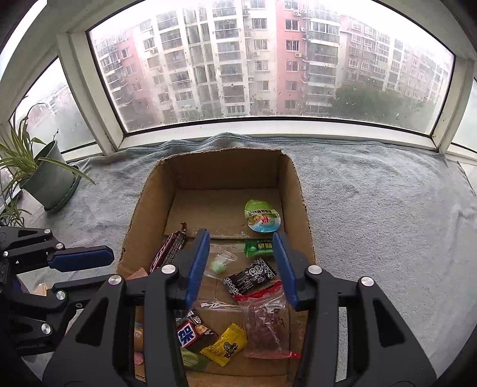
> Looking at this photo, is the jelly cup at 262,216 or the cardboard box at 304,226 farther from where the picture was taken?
The jelly cup, I'd say.
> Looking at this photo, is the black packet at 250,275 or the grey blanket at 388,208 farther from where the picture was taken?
The grey blanket, I'd say.
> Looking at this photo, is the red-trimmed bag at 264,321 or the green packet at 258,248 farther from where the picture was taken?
The green packet, I'd say.
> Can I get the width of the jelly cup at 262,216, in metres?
Just about 0.041 metres.
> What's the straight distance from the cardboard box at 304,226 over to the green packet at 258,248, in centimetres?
About 6.3 centimetres, straight-line.
